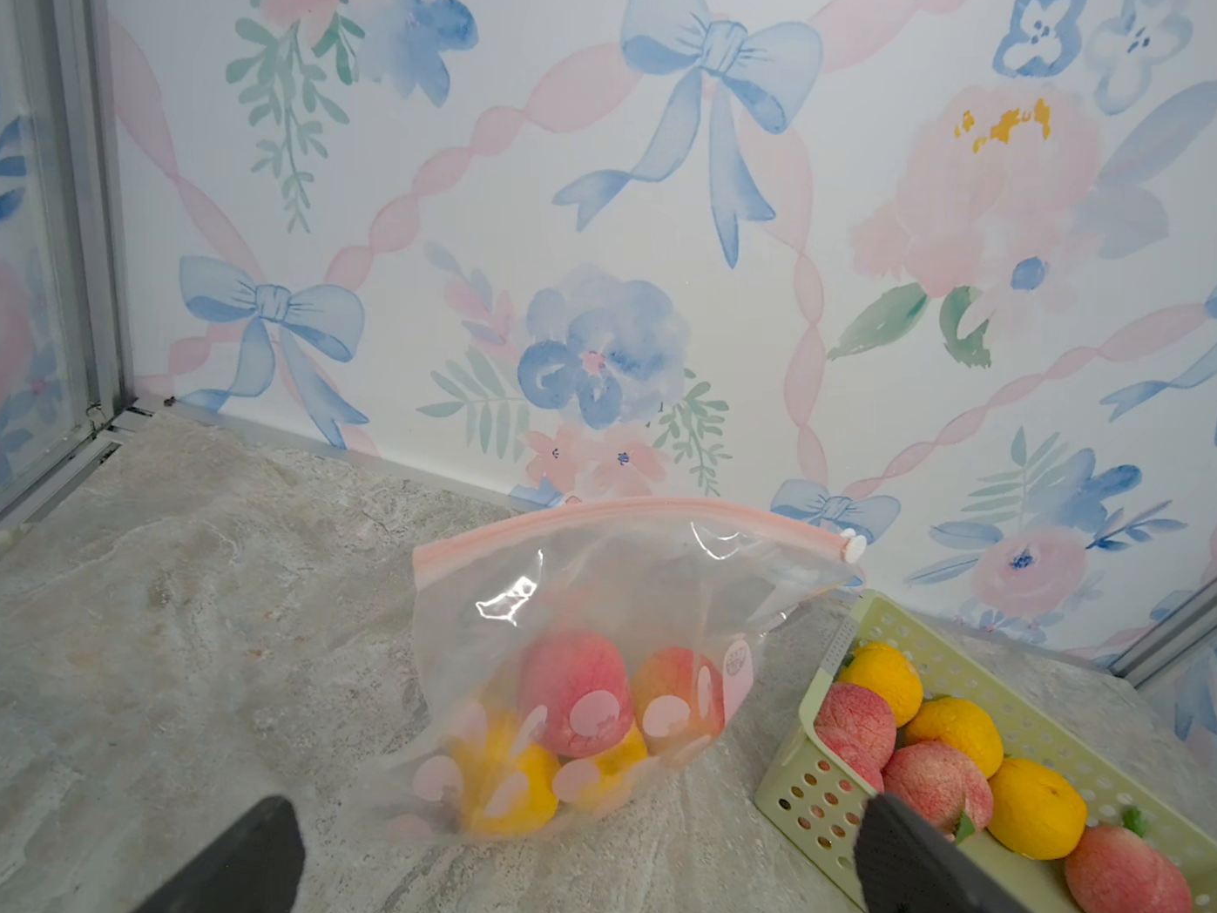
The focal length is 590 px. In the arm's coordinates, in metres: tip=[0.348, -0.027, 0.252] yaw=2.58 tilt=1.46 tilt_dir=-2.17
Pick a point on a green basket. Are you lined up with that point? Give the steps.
Green basket: at (798, 795)
Going straight down, the gripper lands: below the image
Error right in the image ≈ 0.219 m
Error up in the image ≈ 0.160 m
Image right, in the arm's axes = (cos(yaw), sin(yaw)) = (cos(2.58), sin(2.58)) = (-0.846, 0.533)
Image up, in the arm's axes = (-sin(yaw), cos(yaw)) = (-0.533, -0.846)
Move = error right × image right + error up × image up = 0.219 × (-0.846, 0.533) + 0.160 × (-0.533, -0.846) = (-0.271, -0.019) m
New position = tip + move = (0.348, -0.027) + (-0.271, -0.019) = (0.077, -0.046) m
Length of the move = √((-0.271)² + (-0.019)²) = 0.272 m
Lined up (within 0.02 m)? 0.272 ≥ 0.02, so no
